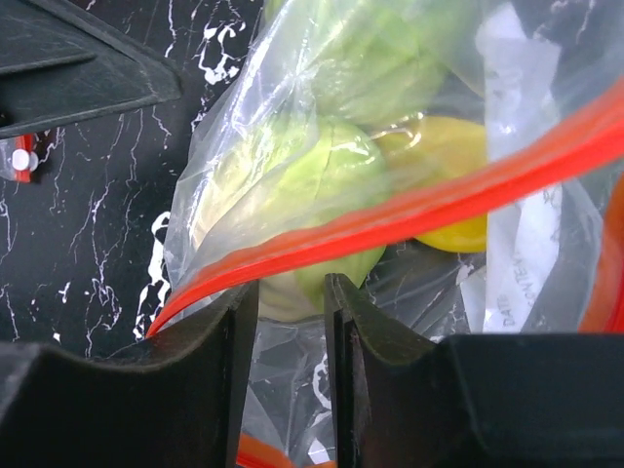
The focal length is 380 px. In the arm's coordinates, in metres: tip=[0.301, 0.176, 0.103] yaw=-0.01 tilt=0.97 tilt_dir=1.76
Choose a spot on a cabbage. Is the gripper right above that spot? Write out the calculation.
Cabbage: pixel (297, 175)
Spot straight below the gripper: (336, 273)
Offset right in the image ≈ -0.002 m
Offset up in the image ≈ 0.045 m
Image right, in the arm's axes = (cos(yaw), sin(yaw)) = (cos(-0.01), sin(-0.01)) = (1.000, -0.010)
Image up, in the arm's axes = (-sin(yaw), cos(yaw)) = (0.010, 1.000)
Move = offset right · image right + offset up · image up = -0.002 · (1.000, -0.010) + 0.045 · (0.010, 1.000) = (-0.002, 0.045) m
Goal = tip + move = (0.301, 0.176) + (-0.002, 0.045) = (0.299, 0.221) m
Distance to move = √((-0.002)² + 0.045²) = 0.045 m
Lined up (within 0.02 m)? 0.045 ≥ 0.02, so no
